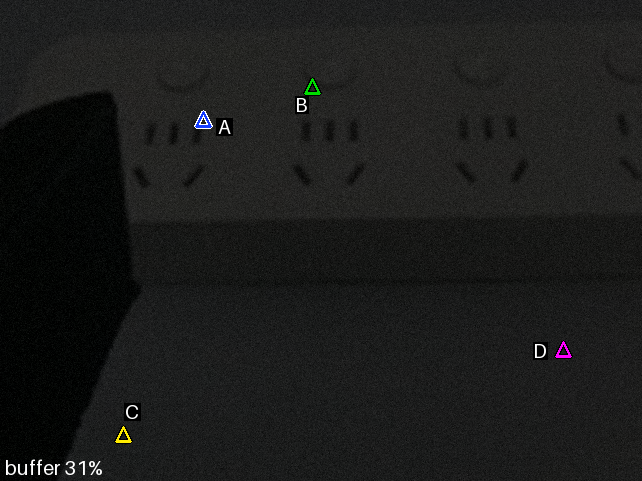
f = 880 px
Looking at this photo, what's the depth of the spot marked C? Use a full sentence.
The spot marked C lies at roughly 231 mm from the camera.
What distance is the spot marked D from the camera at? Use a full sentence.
The distance between the lens and the spot marked D is 233 mm.
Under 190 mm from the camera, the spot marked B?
No
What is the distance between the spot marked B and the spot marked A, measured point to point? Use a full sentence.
distance from the spot marked B to the spot marked A is roughly 32 mm
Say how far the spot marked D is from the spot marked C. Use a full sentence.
In the real scene, the spot marked D and the spot marked C are separated by 117 mm, point to point.
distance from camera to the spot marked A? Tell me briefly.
The spot marked A sits 243 mm from the camera.
